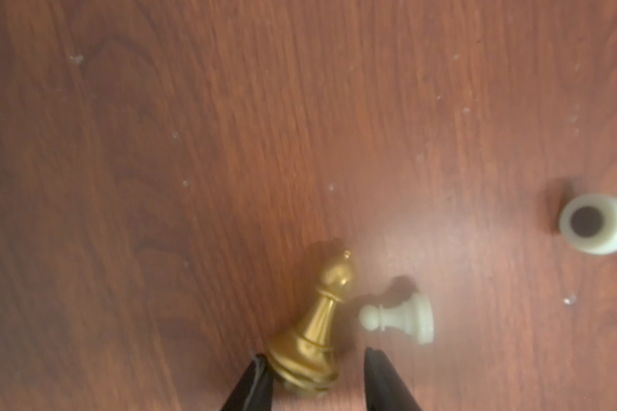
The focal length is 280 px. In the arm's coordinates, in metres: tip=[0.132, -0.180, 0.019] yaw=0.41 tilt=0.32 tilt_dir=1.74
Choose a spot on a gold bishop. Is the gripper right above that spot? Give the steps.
Gold bishop: pixel (317, 326)
Spot straight below the gripper: (322, 356)
Gap right in the image ≈ -0.002 m
Gap up in the image ≈ 0.010 m
Image right, in the arm's axes = (cos(yaw), sin(yaw)) = (cos(0.41), sin(0.41)) = (0.917, 0.399)
Image up, in the arm's axes = (-sin(yaw), cos(yaw)) = (-0.399, 0.917)
Move = gap right × image right + gap up × image up = -0.002 × (0.917, 0.399) + 0.010 × (-0.399, 0.917) = (-0.006, 0.008) m
Goal = tip + move = (0.132, -0.180) + (-0.006, 0.008) = (0.126, -0.172) m
Distance to move = √((-0.006)² + 0.008²) = 0.010 m
Lined up (within 0.02 m)? 0.010 < 0.02, so yes
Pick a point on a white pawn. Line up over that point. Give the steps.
White pawn: pixel (401, 317)
Spot straight below the gripper: (322, 356)
Gap right in the image ≈ 0.029 m
Gap up in the image ≈ 0.008 m
Image right, in the arm's axes = (cos(yaw), sin(yaw)) = (cos(0.41), sin(0.41)) = (0.917, 0.399)
Image up, in the arm's axes = (-sin(yaw), cos(yaw)) = (-0.399, 0.917)
Move = gap right × image right + gap up × image up = 0.029 × (0.917, 0.399) + 0.008 × (-0.399, 0.917) = (0.023, 0.019) m
Goal = tip + move = (0.132, -0.180) + (0.023, 0.019) = (0.155, -0.161) m
Distance to move = √(0.023² + 0.019²) = 0.030 m
Lined up already (within 0.02 m)? 0.030 ≥ 0.02, so no
